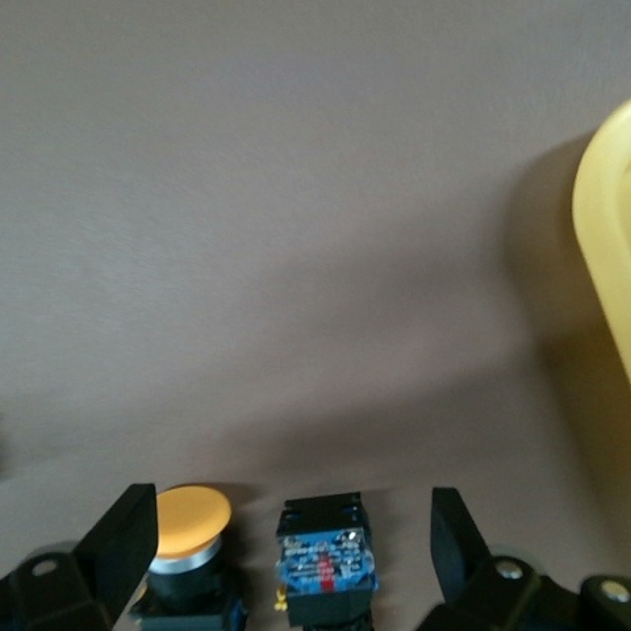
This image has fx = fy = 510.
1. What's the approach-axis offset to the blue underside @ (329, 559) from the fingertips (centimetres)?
2.0
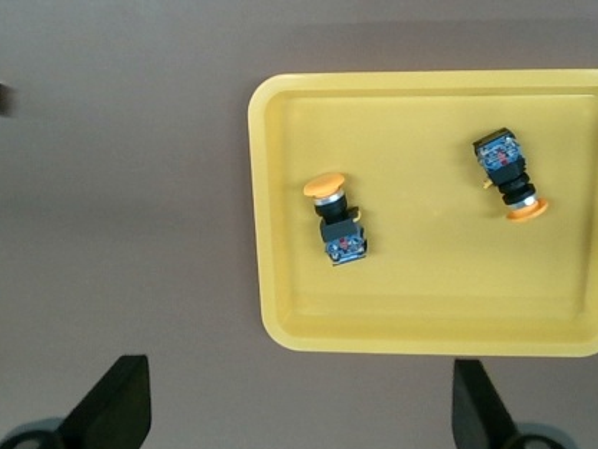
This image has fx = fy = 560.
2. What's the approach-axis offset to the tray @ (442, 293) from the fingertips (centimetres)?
36.8
